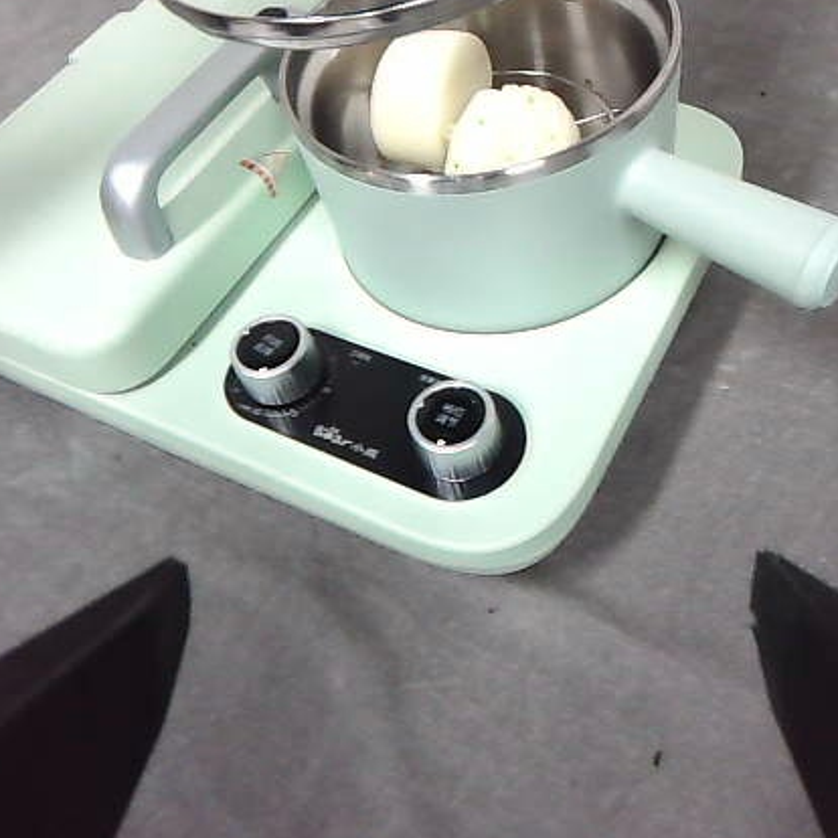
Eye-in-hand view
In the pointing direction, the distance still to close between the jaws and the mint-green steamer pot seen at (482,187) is 8in.
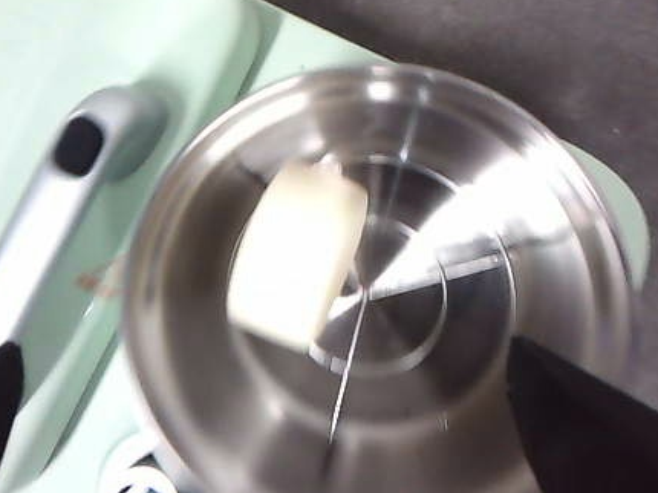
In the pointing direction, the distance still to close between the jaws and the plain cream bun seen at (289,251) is 4in.
